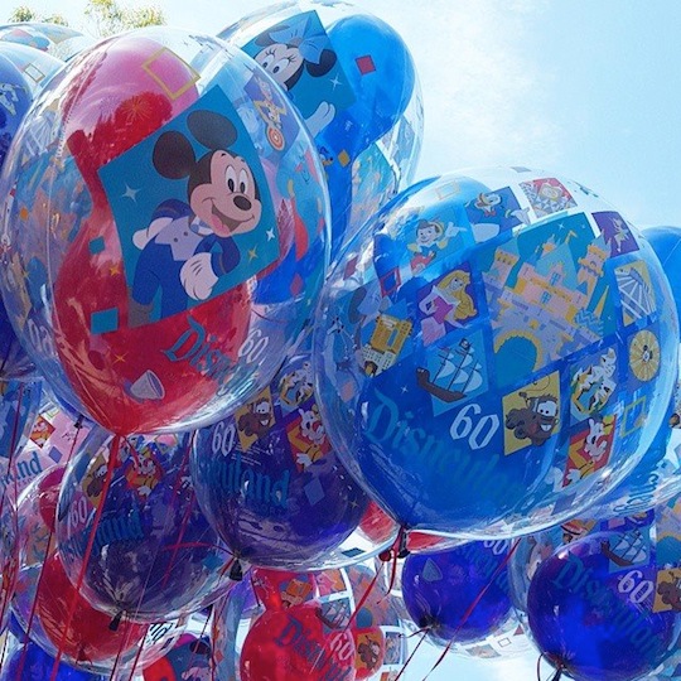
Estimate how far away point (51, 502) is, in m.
3.689
